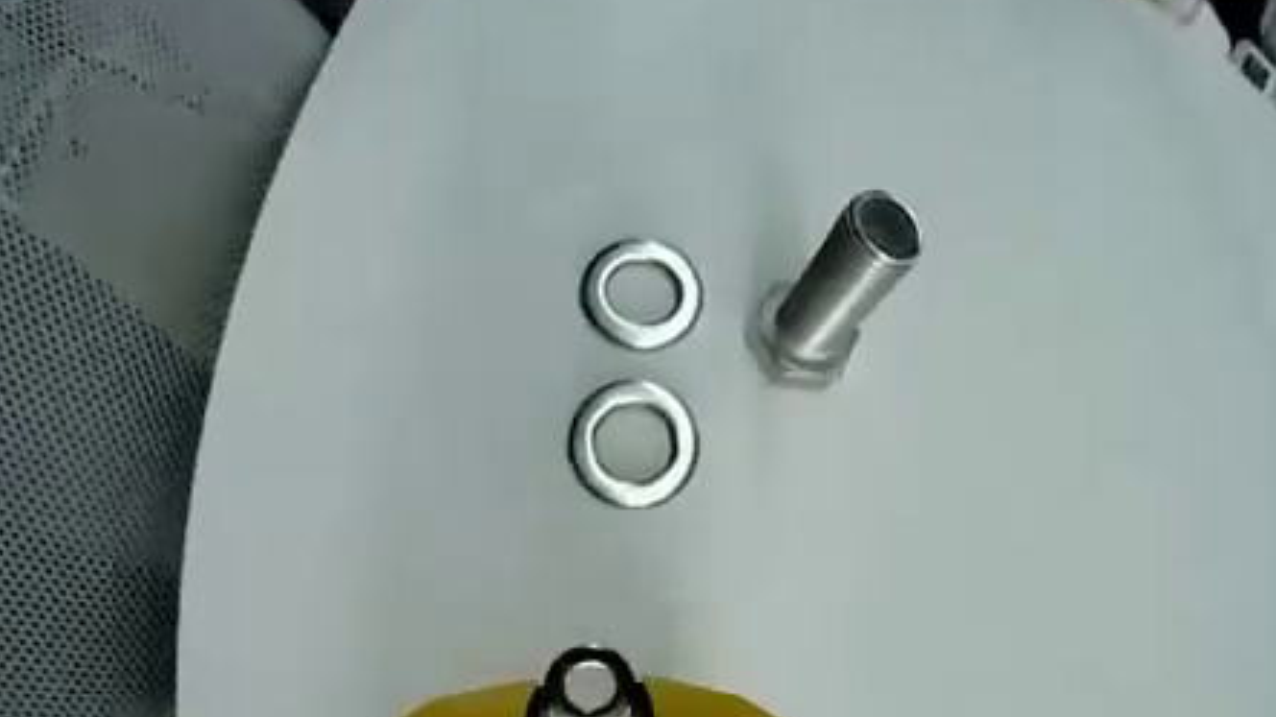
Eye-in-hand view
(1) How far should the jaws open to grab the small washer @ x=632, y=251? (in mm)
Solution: 36 millimeters.
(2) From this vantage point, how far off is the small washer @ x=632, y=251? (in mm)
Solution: 185 millimeters.
